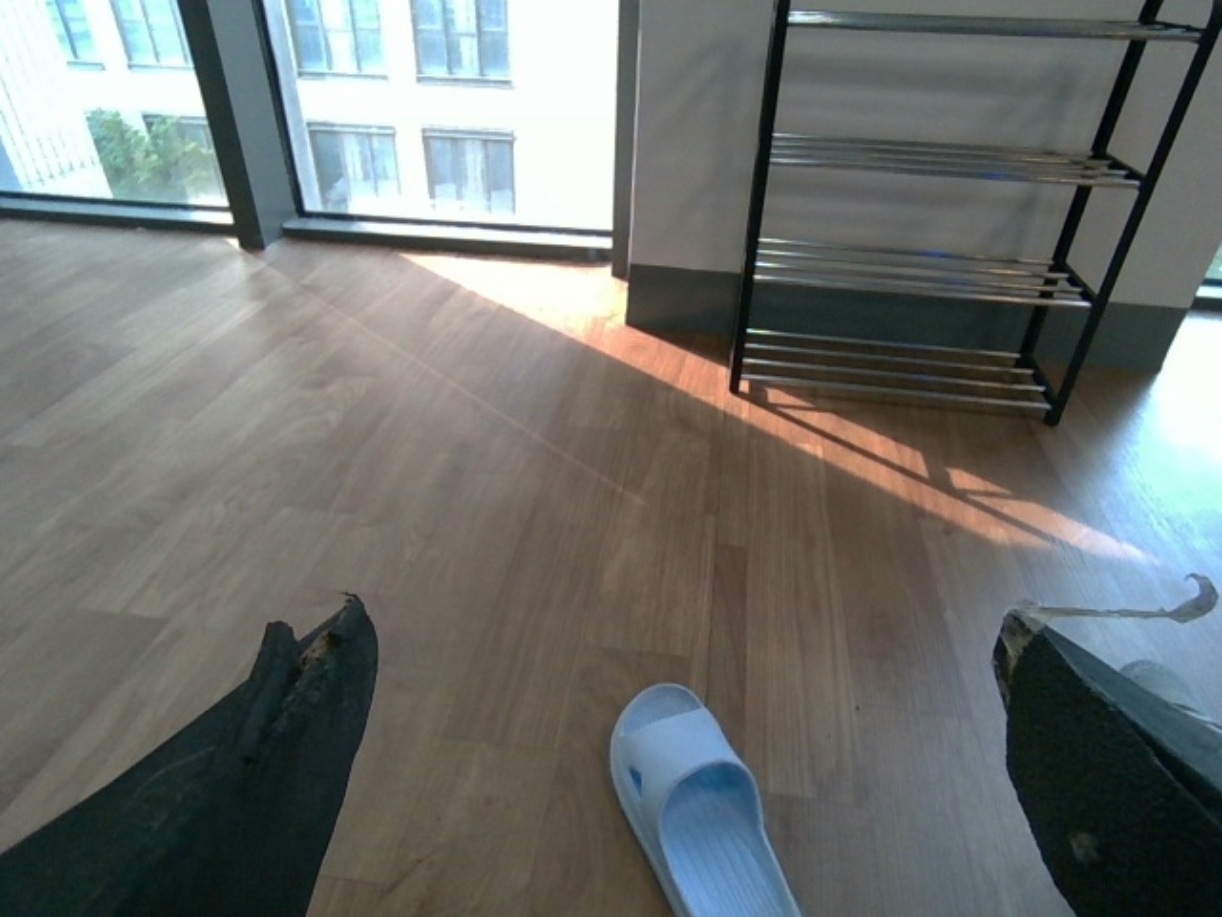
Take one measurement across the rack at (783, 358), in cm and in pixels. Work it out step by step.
Actual size ≈ 54.7 cm
Edge pixels: (754, 173), (1144, 213)
Apparent size = √((1144 - 754)² + (213 - 173)²) = 392 px
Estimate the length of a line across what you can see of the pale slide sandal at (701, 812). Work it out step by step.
Actual size ≈ 10.1 cm
Edge pixels: (640, 843), (754, 787)
Apparent size = √((754 - 640)² + (843 - 787)²) = 127 px
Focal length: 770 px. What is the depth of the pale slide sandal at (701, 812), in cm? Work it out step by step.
Depth = focal length · actual size / apparent size = 770 · 10.1 / 127 = 61.2 cm
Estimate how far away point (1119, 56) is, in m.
1.084
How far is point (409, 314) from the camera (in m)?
1.408
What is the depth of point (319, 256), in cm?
165.9
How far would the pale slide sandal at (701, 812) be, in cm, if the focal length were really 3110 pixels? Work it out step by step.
Depth = focal length · actual size / apparent size = 3110 · 10.1 / 127 = 247.3 cm
